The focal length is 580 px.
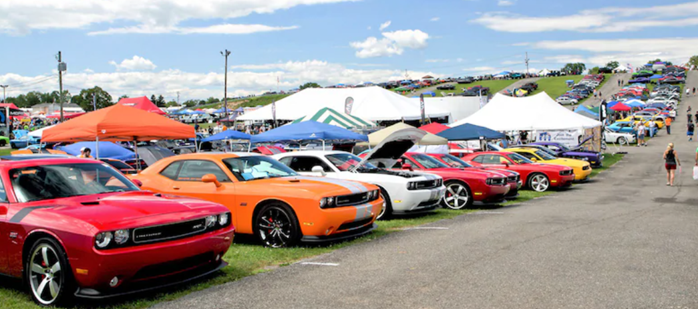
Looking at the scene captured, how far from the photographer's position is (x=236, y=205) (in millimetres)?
8231

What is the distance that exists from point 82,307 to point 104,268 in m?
0.54

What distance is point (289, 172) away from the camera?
30.0 ft

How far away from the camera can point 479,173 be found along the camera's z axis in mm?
13796

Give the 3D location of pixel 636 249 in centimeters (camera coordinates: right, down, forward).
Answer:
(384, 126, 779)

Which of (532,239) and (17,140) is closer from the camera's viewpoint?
(532,239)

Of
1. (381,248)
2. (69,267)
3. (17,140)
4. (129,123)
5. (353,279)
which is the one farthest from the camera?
(17,140)

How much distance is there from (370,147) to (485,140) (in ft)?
20.4

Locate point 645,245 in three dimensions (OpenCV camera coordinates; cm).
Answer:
(409, 126, 805)

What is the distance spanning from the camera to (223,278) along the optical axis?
6.25 meters

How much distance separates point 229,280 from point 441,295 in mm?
2269

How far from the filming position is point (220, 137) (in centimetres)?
2939

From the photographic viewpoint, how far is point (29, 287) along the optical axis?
5.21m

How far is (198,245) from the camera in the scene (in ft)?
18.0

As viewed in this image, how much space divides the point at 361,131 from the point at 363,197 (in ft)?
74.3

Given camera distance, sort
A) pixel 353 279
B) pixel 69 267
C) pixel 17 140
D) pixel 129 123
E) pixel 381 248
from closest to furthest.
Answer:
pixel 69 267 < pixel 353 279 < pixel 381 248 < pixel 129 123 < pixel 17 140

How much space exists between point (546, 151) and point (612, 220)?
43.9 ft

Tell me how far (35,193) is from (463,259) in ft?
15.8

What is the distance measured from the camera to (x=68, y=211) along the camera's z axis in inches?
203

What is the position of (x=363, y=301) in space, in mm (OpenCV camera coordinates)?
(132, 1326, 5239)

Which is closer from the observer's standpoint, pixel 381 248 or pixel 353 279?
pixel 353 279

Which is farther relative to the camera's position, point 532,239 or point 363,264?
point 532,239

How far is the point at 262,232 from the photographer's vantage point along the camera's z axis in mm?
8123
